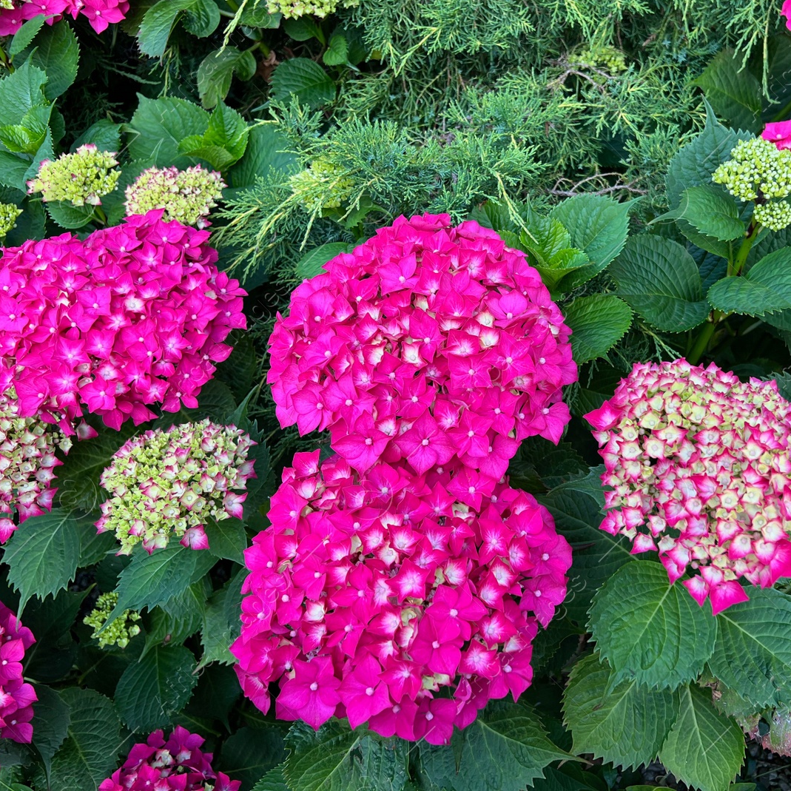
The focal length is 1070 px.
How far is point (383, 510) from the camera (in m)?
0.548
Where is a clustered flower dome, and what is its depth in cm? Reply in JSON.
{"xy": [395, 597], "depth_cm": 52.9}
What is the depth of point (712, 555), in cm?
53.0
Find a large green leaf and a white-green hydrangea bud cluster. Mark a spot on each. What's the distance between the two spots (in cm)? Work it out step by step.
Large green leaf: at (651, 627), depth ≈ 56.8 cm
White-green hydrangea bud cluster: at (175, 485), depth ≈ 60.6 cm
Offset across the image ≈ 27.4 cm
Depth offset = 60.6 - 56.8 = 3.8 cm
Straight-line distance = √(offset across the image² + depth offset²) = √(27.4² + 3.8²) = 27.7 cm
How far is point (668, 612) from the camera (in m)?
0.574
